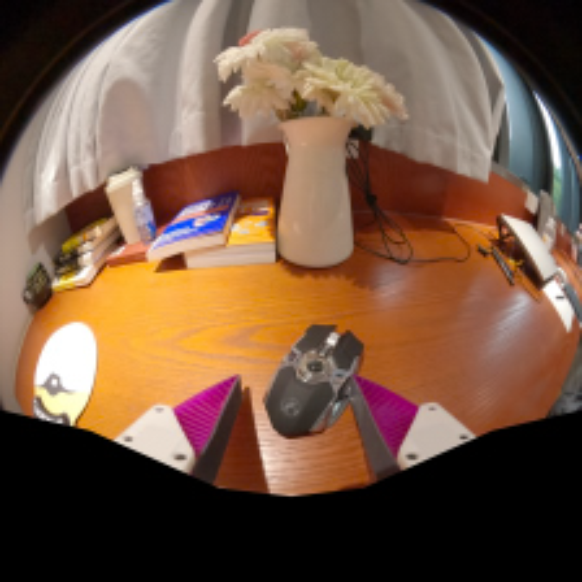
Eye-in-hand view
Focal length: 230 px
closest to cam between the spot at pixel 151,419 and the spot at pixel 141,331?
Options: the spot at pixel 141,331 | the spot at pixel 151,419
the spot at pixel 151,419
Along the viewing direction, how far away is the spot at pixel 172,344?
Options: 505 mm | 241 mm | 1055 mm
241 mm
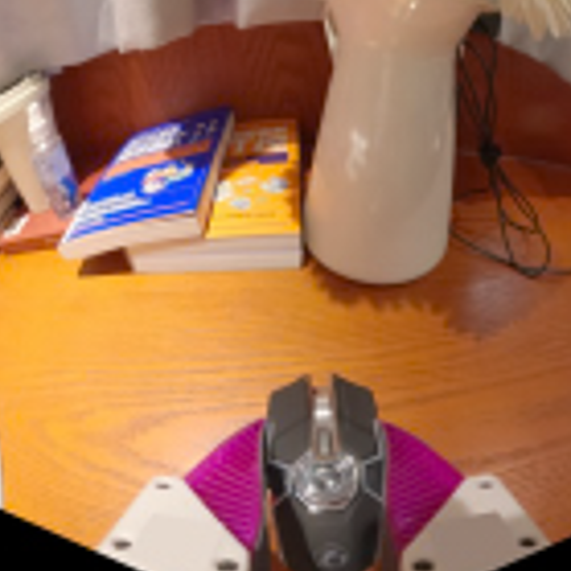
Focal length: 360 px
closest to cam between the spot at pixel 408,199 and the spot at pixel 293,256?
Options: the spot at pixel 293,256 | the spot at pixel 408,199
the spot at pixel 408,199
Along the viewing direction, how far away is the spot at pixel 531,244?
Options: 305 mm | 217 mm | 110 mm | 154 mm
305 mm
